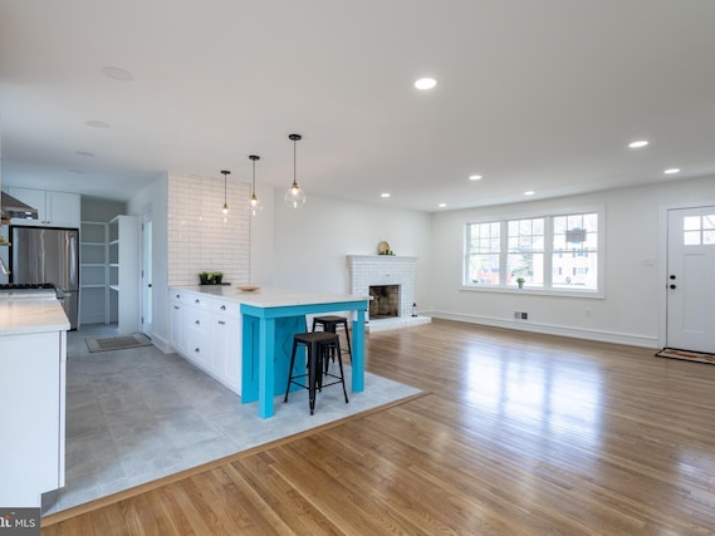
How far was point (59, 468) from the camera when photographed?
6.21 feet

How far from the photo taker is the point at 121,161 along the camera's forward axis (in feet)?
15.1

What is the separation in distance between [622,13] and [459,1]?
0.81 m

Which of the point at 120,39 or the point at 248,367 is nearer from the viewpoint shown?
the point at 120,39

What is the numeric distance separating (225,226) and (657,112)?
16.5 ft

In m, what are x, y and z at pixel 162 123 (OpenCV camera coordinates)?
(-1.71, -1.27, 3.35)

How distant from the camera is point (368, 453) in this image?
249 cm

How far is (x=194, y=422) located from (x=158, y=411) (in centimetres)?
43

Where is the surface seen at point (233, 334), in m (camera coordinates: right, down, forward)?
(-1.11, 0.60, 3.42)

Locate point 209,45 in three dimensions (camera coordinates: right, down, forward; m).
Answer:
(-0.83, -1.25, 2.14)

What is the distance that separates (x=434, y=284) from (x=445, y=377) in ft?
15.9

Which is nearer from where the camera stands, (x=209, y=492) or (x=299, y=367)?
(x=209, y=492)

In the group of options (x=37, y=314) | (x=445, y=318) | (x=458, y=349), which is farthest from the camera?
(x=445, y=318)

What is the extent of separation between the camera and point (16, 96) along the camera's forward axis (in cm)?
281

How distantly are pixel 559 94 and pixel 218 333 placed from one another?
11.5 feet

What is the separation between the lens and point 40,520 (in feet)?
5.92

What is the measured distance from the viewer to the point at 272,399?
3.02 m

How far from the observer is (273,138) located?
372 cm

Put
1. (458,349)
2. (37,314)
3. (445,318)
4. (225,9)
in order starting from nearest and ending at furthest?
(225,9), (37,314), (458,349), (445,318)

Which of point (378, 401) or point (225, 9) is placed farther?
point (378, 401)

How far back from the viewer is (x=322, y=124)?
11.0 feet

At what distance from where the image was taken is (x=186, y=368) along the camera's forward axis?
4.33 meters

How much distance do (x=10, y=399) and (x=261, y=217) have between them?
440cm
